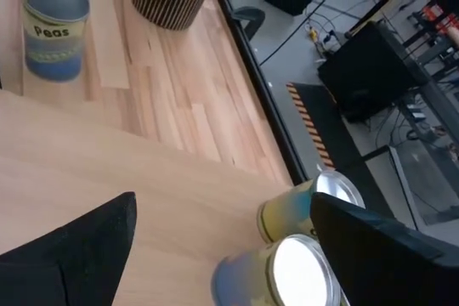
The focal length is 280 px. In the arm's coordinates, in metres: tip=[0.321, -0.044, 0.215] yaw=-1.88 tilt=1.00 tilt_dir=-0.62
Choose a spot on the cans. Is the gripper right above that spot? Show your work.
Cans: at (297, 272)
Where the gripper would land: (126, 275)
Gap right in the picture ≈ 0.117 m
Gap up in the picture ≈ -0.004 m
Picture right, in the arm's axes = (cos(yaw), sin(yaw)) = (cos(-1.88), sin(-1.88)) = (-0.304, -0.953)
Picture up, in the arm's axes = (-sin(yaw), cos(yaw)) = (0.953, -0.304)
Move = gap right × picture right + gap up × picture up = 0.117 × (-0.304, -0.953) + (-0.004) × (0.953, -0.304) = (-0.039, -0.110) m
Goal = tip + move = (0.321, -0.044) + (-0.039, -0.110) = (0.282, -0.154) m
Length of the move = √((-0.039)² + (-0.110)²) = 0.117 m
Lined up (within 0.02 m)? 0.117 ≥ 0.02, so no
